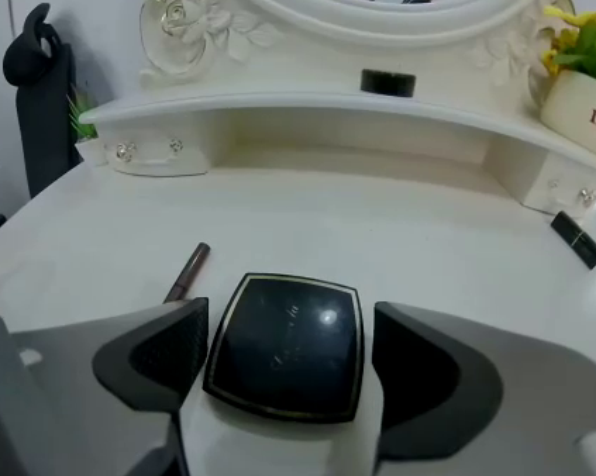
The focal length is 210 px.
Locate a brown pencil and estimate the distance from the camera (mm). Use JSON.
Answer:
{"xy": [185, 272], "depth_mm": 129}

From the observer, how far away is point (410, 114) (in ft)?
0.48

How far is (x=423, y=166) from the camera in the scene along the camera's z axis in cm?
24.2

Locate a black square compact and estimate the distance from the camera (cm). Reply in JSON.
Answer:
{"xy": [282, 331], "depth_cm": 9.3}

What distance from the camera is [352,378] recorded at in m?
0.10

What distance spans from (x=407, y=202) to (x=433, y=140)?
0.457ft

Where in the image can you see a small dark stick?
[574, 240]

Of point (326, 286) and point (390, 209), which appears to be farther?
point (390, 209)

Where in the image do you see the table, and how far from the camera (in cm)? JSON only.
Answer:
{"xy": [437, 226], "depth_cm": 17.0}

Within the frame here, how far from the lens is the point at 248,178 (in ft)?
0.73

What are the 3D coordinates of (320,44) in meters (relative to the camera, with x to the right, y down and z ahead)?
(0.029, -0.227, 0.188)

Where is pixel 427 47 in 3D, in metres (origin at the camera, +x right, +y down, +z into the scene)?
(0.155, -0.213, 0.164)

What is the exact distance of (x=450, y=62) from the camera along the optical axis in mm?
173

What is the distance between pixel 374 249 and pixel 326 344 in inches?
3.38

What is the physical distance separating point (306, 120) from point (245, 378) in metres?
0.28

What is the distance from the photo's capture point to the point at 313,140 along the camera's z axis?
279 mm

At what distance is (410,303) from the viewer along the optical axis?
12.5 cm

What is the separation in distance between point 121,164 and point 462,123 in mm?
384

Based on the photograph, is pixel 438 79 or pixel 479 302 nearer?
pixel 479 302

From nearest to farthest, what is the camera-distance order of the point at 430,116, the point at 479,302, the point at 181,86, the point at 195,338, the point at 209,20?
1. the point at 195,338
2. the point at 479,302
3. the point at 430,116
4. the point at 209,20
5. the point at 181,86

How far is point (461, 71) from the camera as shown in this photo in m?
0.18
